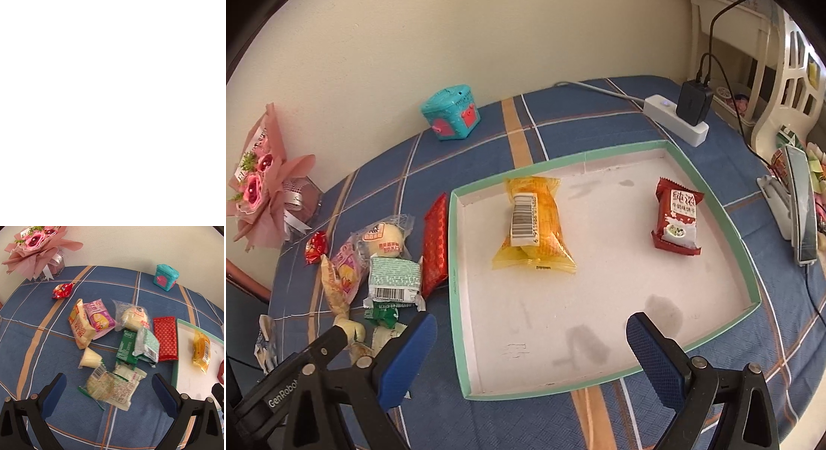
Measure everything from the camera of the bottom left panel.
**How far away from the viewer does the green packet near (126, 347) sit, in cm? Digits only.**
20.0

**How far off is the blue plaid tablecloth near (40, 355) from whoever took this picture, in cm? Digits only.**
20.9

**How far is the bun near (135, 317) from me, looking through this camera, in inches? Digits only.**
8.3

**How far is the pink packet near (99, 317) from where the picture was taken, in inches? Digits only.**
8.7

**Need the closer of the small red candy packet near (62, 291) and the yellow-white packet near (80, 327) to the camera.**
yellow-white packet

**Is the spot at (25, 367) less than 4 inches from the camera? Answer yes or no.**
No.

